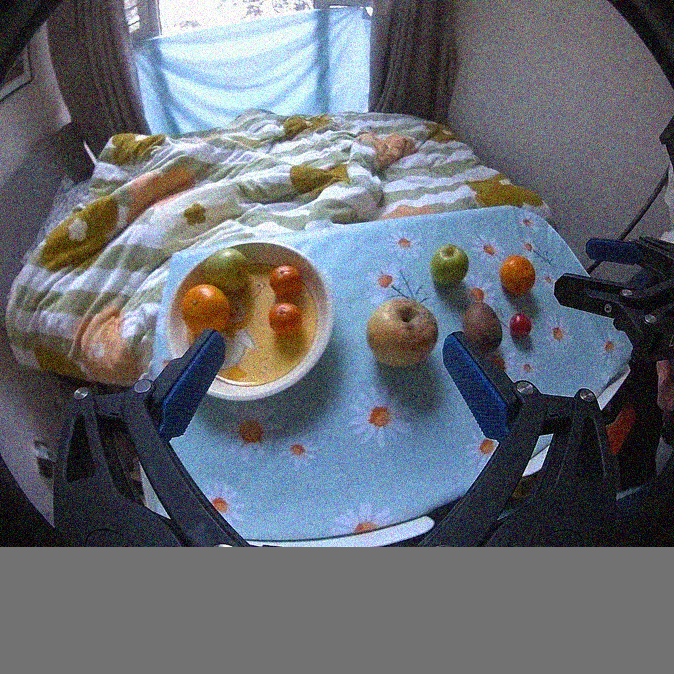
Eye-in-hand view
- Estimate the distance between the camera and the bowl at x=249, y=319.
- 0.289 m
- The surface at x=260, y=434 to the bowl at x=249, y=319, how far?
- 0.134 m
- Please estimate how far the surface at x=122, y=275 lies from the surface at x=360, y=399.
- 0.675 m
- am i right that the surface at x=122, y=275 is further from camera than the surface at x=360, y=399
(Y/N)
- Y
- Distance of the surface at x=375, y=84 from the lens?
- 1.192 m
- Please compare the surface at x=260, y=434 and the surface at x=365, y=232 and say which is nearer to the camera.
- The surface at x=260, y=434
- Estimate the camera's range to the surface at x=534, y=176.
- 0.770 m
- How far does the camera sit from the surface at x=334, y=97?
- 1.324 m
